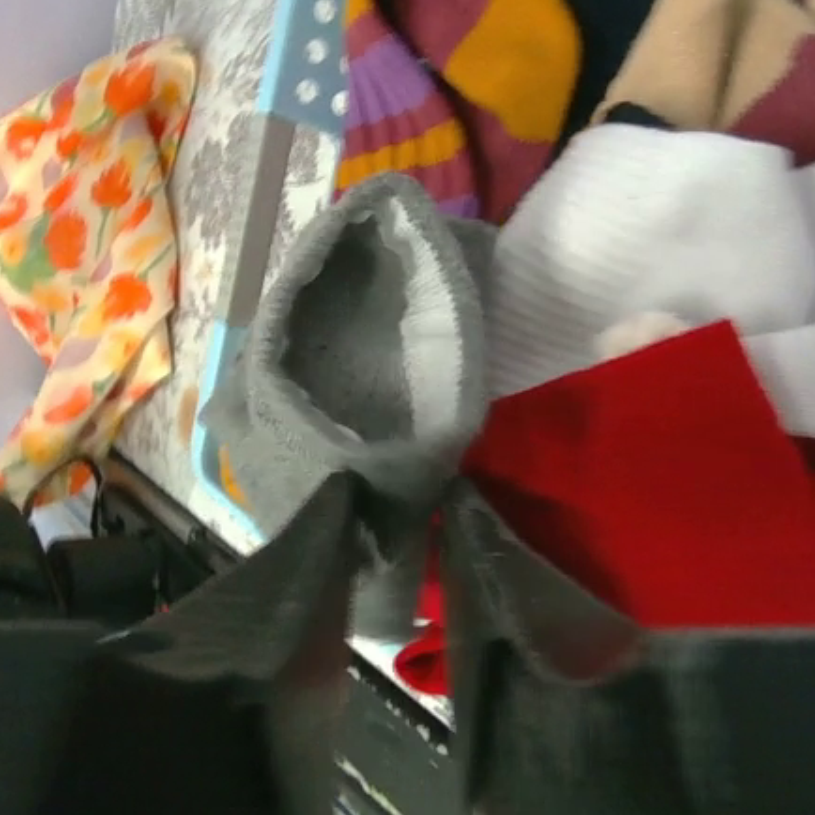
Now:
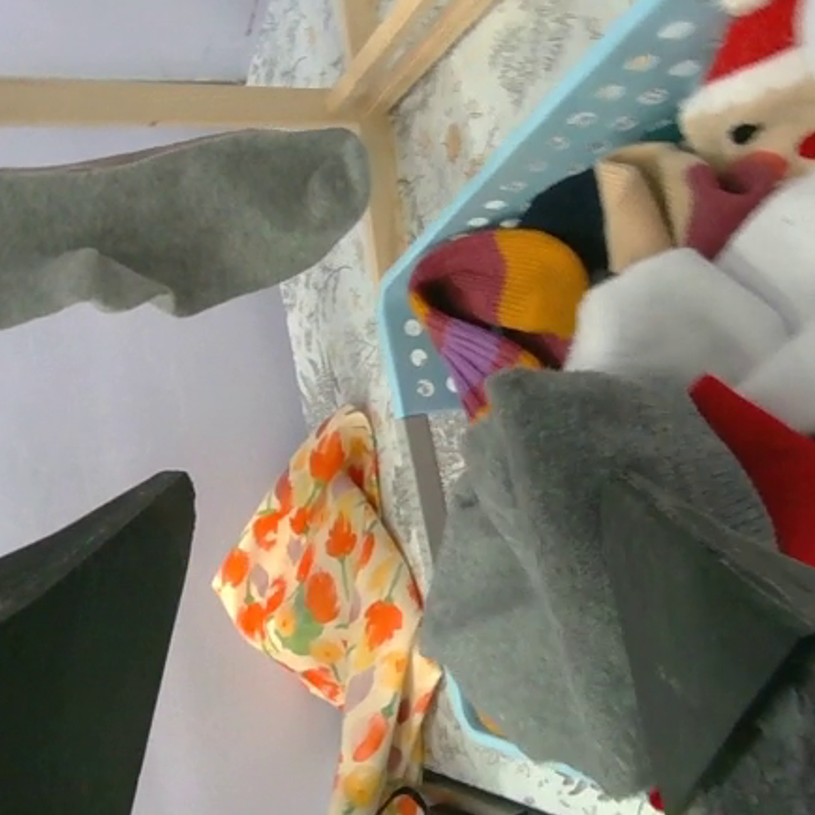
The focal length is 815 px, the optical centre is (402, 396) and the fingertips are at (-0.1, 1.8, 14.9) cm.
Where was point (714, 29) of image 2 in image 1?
out of view
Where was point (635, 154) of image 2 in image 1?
out of view
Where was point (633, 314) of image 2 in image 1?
[663, 182]
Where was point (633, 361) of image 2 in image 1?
[624, 237]
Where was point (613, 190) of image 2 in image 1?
[686, 0]
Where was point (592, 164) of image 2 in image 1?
out of view
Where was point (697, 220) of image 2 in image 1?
[768, 103]
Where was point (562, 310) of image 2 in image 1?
[528, 100]
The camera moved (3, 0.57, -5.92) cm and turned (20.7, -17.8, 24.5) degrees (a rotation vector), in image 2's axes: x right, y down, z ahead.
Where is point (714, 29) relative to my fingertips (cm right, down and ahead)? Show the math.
Match in image 1: out of view, so can't triangulate
Depth by eye ≈ 21.4 cm
Right of the camera = (x − centre x) × depth ÷ focal length = (714 − 402) × 21.4 ÷ 815 = 8.2 cm
Down from the camera = (y − centre y) × depth ÷ focal length = (29 − 396) × 21.4 ÷ 815 = -9.6 cm
From the fingertips = (right, down, depth) − fingertips = (8.2, -9.6, 21.4) − (-0.1, 1.8, 14.9) = (8.3, -11.4, 6.5) cm
Between the fingers? no
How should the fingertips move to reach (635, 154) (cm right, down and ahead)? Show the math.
Match in image 1: out of view, so can't triangulate
Depth by eye ≈ 25.5 cm
Right of the camera = (x − centre x) × depth ÷ focal length = (635 − 402) × 25.5 ÷ 815 = 7.3 cm
Down from the camera = (y − centre y) × depth ÷ focal length = (154 − 396) × 25.5 ÷ 815 = -7.6 cm
From the fingertips = (right, down, depth) − fingertips = (7.3, -7.6, 25.5) − (-0.1, 1.8, 14.9) = (7.4, -9.4, 10.6) cm
Between the fingers? no
